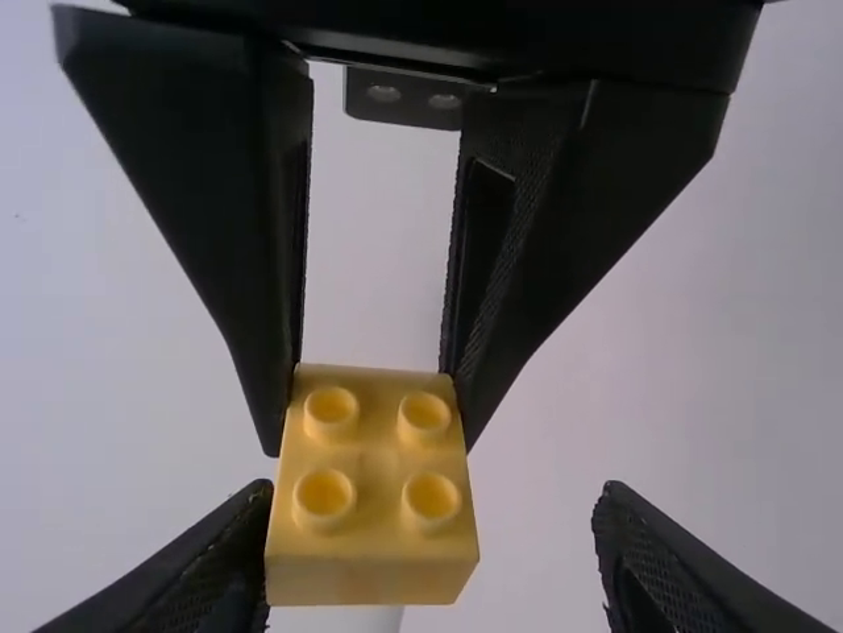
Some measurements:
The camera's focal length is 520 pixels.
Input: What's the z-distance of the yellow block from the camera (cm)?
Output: 8.3
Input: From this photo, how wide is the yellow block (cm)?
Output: 3.0
